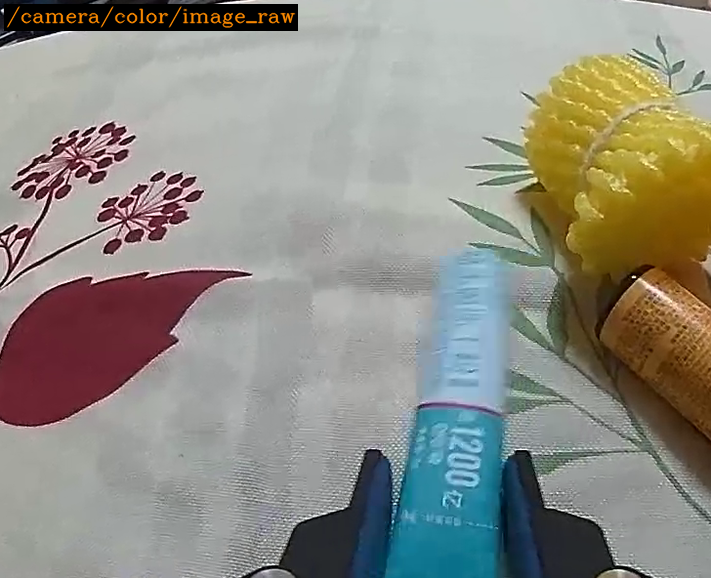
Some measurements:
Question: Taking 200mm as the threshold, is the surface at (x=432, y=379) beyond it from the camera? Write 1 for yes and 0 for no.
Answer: 0

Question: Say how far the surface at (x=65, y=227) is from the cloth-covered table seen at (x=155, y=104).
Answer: I get 84mm.

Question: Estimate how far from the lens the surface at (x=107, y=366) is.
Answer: Depth: 156mm.

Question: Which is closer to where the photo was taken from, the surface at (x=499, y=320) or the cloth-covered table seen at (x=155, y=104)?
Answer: The surface at (x=499, y=320).

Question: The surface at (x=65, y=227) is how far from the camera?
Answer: Estimated at 202mm.

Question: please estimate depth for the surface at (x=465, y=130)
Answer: Approximately 216mm.

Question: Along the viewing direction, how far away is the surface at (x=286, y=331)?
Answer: 157mm from the camera.

